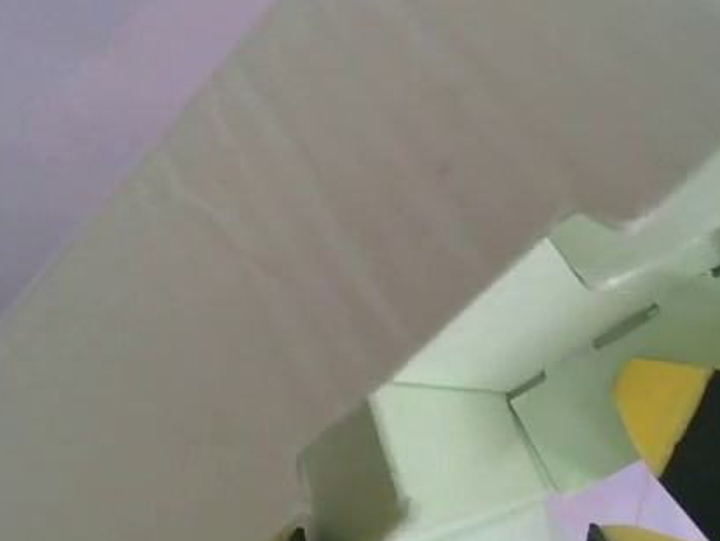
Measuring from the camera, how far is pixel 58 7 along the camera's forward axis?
6.65 inches

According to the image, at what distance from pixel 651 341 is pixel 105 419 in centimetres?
18.1

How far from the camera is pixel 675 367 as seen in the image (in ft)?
0.622

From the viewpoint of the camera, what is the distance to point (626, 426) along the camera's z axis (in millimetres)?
200

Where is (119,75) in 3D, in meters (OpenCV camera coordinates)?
(-0.058, -0.047, 0.176)

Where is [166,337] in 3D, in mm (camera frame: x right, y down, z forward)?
(-19, 7, 70)

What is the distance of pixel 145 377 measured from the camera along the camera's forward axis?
0.071 meters

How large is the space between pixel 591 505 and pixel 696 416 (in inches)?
4.77

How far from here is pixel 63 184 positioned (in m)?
0.159

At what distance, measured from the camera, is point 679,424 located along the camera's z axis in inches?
7.23

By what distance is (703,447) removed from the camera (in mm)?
179

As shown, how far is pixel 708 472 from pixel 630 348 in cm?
4.8

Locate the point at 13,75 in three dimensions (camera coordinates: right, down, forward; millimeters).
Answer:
(-74, -41, 157)

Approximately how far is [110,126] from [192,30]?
0.042 meters

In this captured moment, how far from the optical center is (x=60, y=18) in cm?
16.9

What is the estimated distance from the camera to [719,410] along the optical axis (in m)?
0.177
